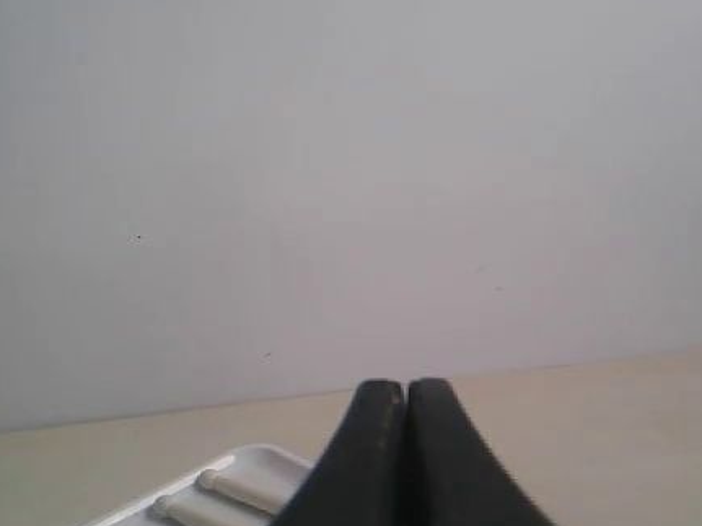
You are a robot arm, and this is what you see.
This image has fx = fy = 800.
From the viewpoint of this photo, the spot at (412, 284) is 670 millimetres away.
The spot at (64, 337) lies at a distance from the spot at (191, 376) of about 108 millimetres.
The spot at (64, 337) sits 692 millimetres from the camera.
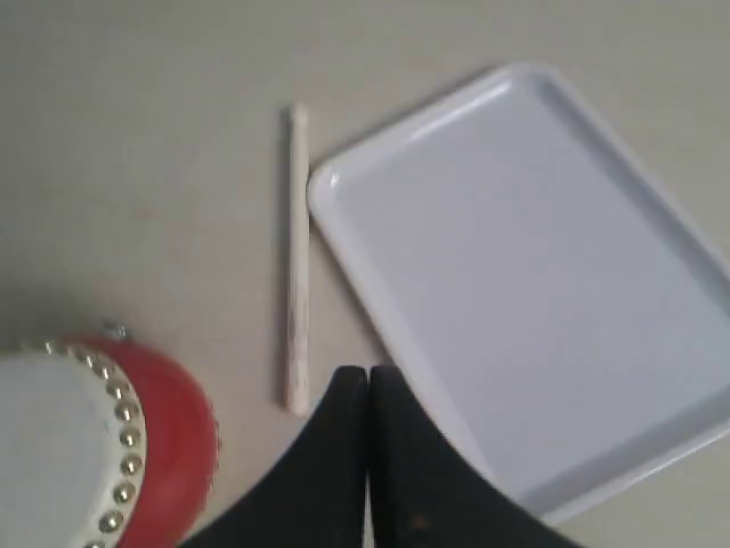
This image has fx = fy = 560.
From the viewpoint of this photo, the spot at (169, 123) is 420 millimetres away.
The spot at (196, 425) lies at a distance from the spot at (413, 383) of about 124 millimetres.
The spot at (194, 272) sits 377 millimetres from the camera.
